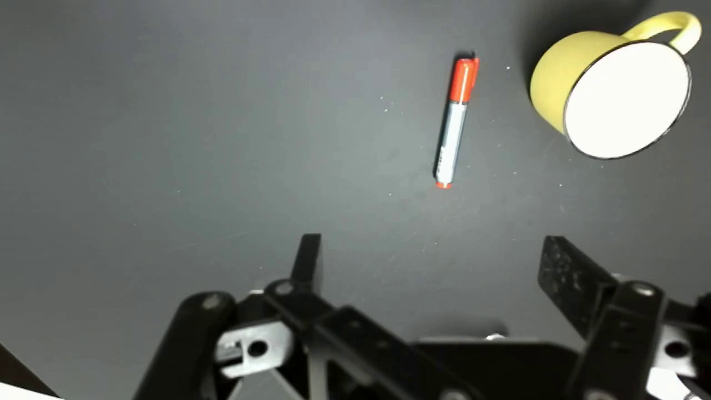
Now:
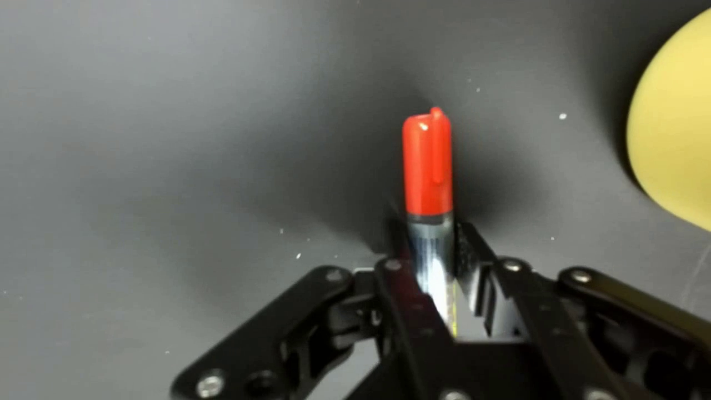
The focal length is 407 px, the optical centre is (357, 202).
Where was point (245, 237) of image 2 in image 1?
[366, 98]
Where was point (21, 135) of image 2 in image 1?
[286, 38]
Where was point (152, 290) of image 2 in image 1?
[321, 115]
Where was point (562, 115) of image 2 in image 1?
[508, 67]
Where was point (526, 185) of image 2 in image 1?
[487, 95]
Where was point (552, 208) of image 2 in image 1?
[496, 107]
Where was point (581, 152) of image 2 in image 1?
[513, 84]
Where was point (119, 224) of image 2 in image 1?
[315, 83]
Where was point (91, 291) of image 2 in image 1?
[295, 111]
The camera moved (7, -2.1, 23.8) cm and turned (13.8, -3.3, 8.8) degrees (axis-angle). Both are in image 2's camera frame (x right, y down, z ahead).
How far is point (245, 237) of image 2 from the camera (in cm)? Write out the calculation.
Same point in image 1: (366, 98)
Lens distortion: small
With the camera's turn undone = (366, 98) rotated by (-13.8, 3.3, -8.8) degrees = (381, 196)
Shift in x = 381 - 245 = 136 px
Pixels from centre = 381 - 357 = 24 px
Depth = (focal length * move right - pixels from centre * move ahead) / shift = (407 * 7 - 24 * 23.8) / 136 = (2849 - 571.2) / 136 = 2277.8 / 136 = 16.7 cm
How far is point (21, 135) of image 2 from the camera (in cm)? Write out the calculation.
Same point in image 1: (286, 38)
Lens distortion: small
With the camera's turn undone = (286, 38) rotated by (-13.8, 3.3, -8.8) degrees = (298, 154)
Shift in x = 298 - 21 = 277 px
Pixels from centre = 298 - 357 = -59 px
Depth = (focal length * move right - pixels from centre * move ahead) / shift = (407 * 7 - (-59) * 23.8) / 277 = (2849 - (-1404.2)) / 277 = 4253.2 / 277 = 15.4 cm
